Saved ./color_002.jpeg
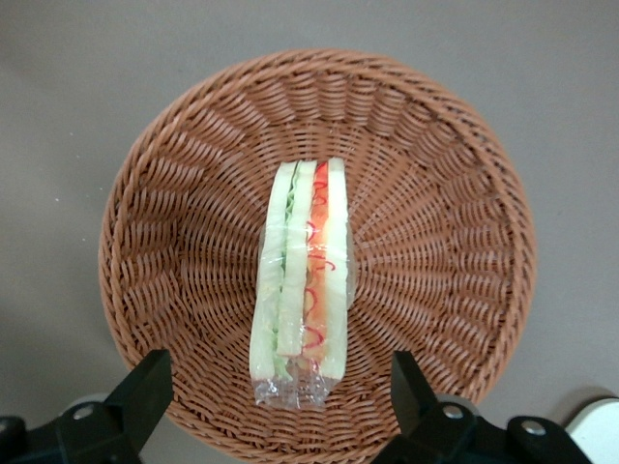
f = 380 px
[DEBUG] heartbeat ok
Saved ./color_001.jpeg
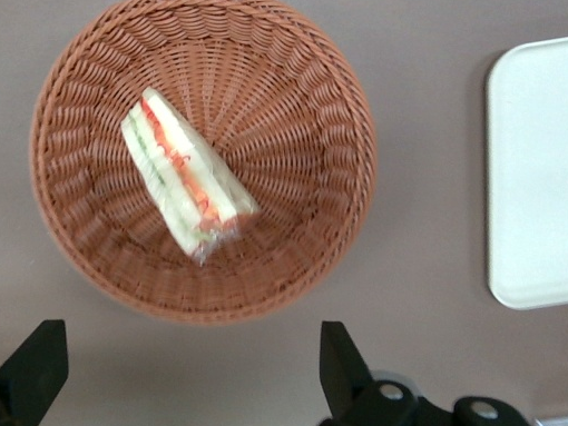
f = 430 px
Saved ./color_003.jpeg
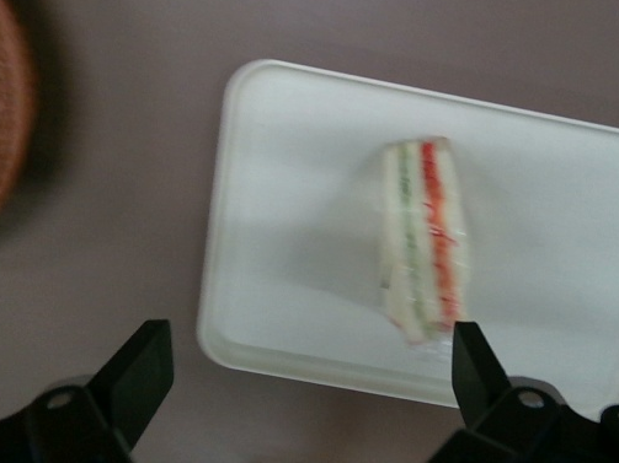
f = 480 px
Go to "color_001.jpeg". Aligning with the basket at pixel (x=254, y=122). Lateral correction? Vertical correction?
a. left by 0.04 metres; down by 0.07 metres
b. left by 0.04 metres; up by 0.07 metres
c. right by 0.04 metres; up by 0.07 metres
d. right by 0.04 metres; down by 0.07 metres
c. right by 0.04 metres; up by 0.07 metres

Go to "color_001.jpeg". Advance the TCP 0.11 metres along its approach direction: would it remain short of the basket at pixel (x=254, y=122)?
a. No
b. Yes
b. Yes

